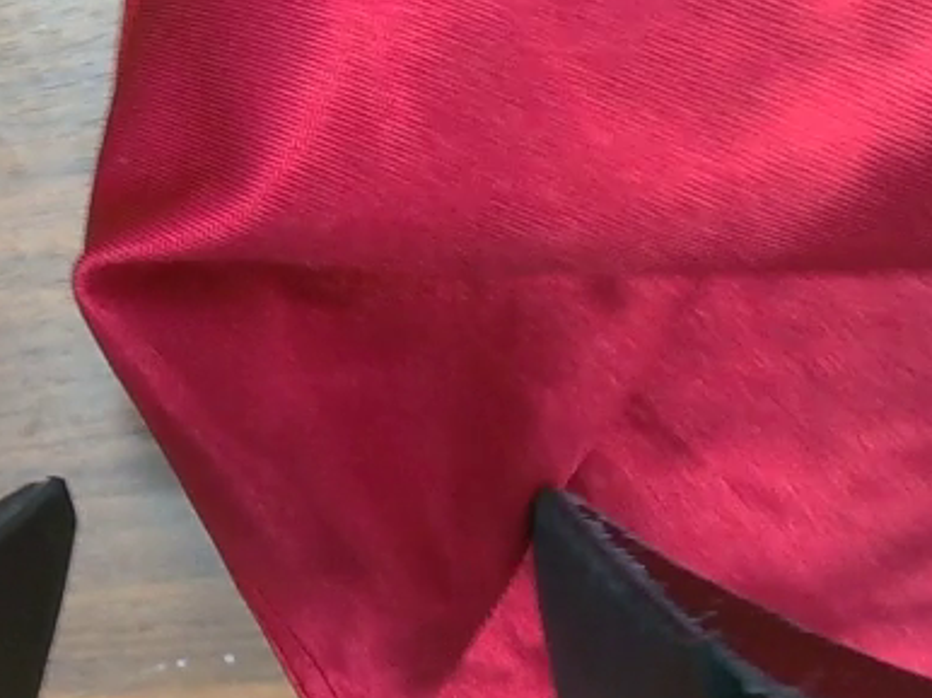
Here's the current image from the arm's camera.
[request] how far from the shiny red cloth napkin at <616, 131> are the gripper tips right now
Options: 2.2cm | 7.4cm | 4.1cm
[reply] 7.4cm
